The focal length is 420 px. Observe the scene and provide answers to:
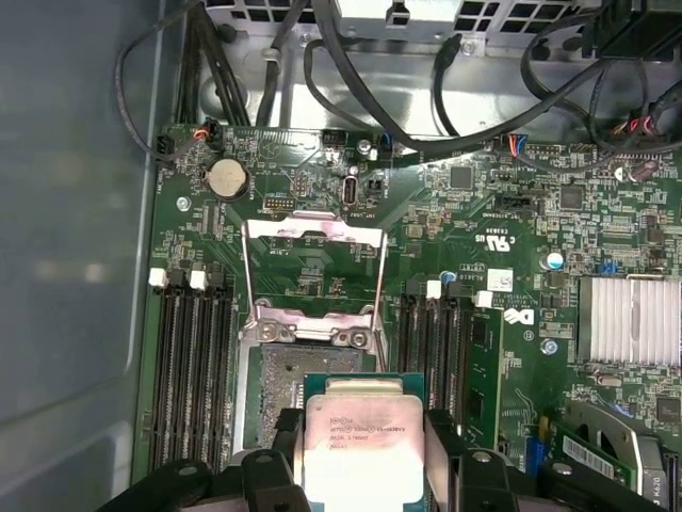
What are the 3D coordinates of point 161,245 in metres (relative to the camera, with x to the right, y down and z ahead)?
(-0.094, -0.008, 0.224)

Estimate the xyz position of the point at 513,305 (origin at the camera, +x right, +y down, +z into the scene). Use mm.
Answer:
(90, 23, 217)

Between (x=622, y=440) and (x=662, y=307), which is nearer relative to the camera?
(x=622, y=440)

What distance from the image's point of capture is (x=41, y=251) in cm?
14.8

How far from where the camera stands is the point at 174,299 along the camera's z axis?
0.218 metres

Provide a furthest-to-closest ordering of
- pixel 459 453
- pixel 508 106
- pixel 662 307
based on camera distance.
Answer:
pixel 508 106
pixel 662 307
pixel 459 453

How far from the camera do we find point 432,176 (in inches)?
8.77

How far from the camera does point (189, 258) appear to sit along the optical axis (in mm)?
223

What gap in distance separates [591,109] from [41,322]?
0.868ft

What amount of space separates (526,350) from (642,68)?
0.504 feet

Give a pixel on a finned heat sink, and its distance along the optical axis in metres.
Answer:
[629,321], 0.206 metres

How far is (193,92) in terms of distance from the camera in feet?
0.799

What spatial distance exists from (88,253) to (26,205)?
0.041m

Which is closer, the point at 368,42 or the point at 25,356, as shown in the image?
the point at 25,356

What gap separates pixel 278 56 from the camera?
240 mm

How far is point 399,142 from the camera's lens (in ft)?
0.735

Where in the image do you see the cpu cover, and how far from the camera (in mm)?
(311, 226), 218 mm

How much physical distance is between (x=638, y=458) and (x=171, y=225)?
227 mm

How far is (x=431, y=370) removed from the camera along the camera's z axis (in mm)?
214
